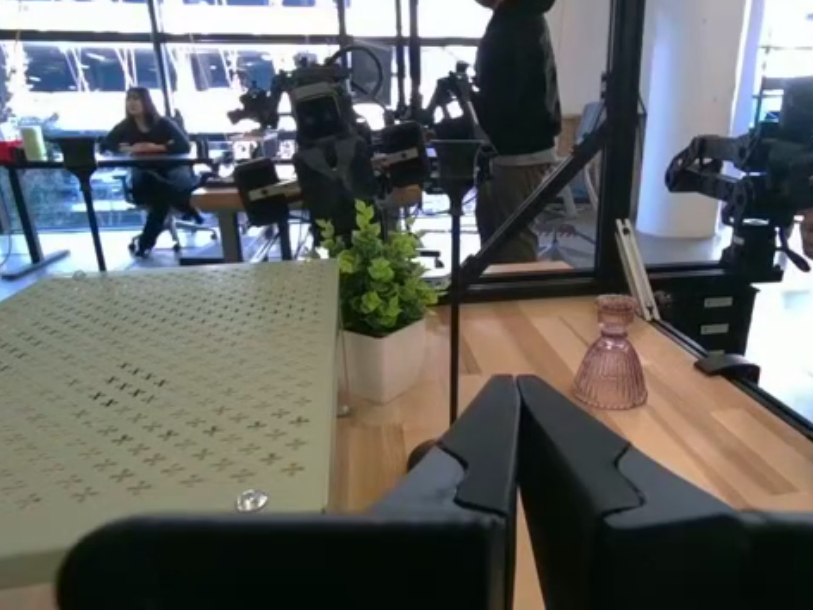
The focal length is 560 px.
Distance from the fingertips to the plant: 36.6 cm.
